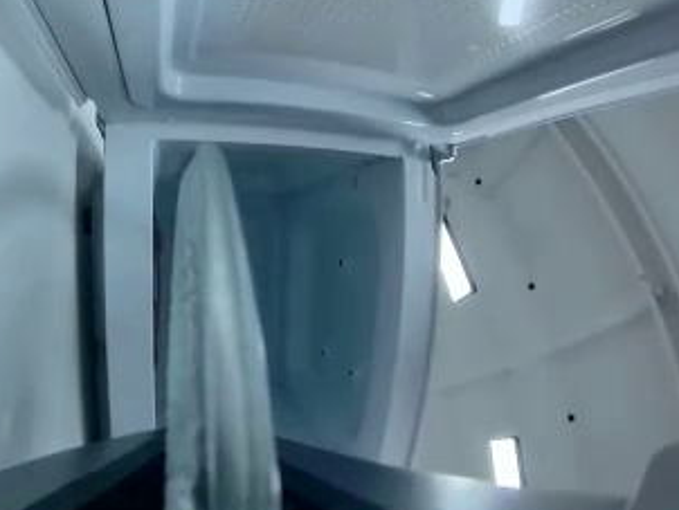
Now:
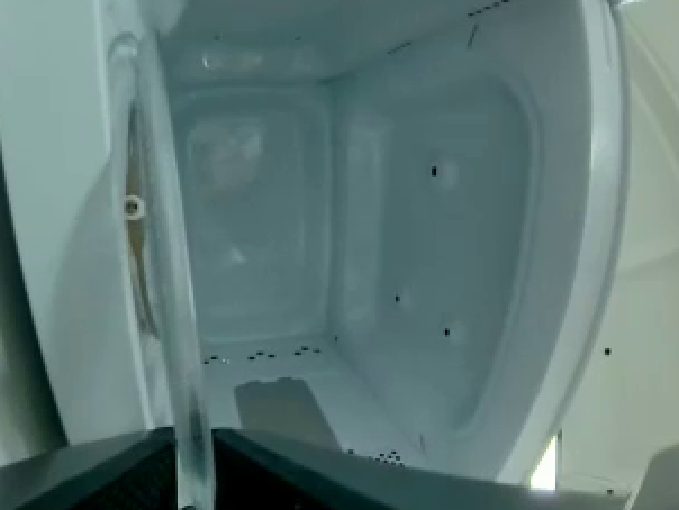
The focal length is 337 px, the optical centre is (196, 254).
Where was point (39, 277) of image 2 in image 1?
[111, 299]
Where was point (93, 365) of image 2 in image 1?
[128, 342]
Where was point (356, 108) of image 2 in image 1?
[296, 218]
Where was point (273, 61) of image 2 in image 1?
[240, 182]
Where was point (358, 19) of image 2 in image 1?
[292, 165]
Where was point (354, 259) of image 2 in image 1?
[292, 327]
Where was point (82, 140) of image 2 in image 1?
[139, 245]
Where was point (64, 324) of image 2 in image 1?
[118, 321]
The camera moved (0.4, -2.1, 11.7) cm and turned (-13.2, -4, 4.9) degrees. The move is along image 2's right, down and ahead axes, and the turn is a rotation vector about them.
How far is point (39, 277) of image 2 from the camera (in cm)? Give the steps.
In image 1: (111, 299)
Lens distortion: too large to triangulate
Depth ≈ 8.1 cm
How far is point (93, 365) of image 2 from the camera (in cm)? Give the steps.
In image 1: (128, 342)
Lens distortion: small
Corrected for the turn = (128, 342) rotated by (13.2, 4, -4.9) degrees = (158, 266)
Shift in y = 266 − 365 = -99 px
Pixels from centre = 266 − 254 = 12 px
Depth = (focal length × move down − pixels from centre × move ahead) ÷ shift = (337 × (-2.1) − 12 × 11.7) ÷ (-99) = (-707.7 − 140.4) ÷ (-99) = -848.1 ÷ (-99) = 8.6 cm
